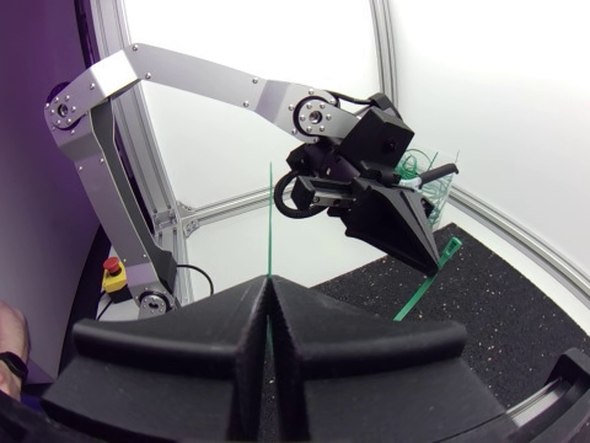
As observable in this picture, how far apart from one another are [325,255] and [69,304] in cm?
175.0

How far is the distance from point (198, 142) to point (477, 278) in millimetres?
709

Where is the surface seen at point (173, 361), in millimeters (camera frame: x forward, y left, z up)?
(37, 19, -22)

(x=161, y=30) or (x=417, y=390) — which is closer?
(x=417, y=390)

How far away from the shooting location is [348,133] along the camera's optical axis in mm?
254

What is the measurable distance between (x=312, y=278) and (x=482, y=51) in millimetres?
635

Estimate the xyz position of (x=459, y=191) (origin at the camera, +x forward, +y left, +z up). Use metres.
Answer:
(0.663, -0.447, 0.075)

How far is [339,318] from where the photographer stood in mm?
59

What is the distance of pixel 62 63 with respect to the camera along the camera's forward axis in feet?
4.96

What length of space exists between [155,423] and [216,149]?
2.376 feet

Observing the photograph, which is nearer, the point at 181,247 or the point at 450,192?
the point at 181,247

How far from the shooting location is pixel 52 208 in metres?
1.38

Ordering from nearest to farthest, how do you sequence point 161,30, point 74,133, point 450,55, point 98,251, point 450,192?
point 74,133
point 161,30
point 450,55
point 450,192
point 98,251

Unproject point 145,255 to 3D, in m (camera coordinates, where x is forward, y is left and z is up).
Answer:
(0.316, 0.187, -0.045)

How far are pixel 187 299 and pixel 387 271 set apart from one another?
14.67 inches

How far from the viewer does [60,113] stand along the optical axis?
0.690 ft

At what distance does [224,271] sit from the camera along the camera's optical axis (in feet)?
1.89

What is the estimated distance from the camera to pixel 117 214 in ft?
0.93

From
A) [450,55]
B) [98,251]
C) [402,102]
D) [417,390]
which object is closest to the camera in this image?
[417,390]

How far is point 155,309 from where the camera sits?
0.33 metres

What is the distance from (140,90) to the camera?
52.1cm

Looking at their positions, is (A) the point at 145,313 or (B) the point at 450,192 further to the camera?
(B) the point at 450,192

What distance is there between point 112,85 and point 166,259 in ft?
0.79
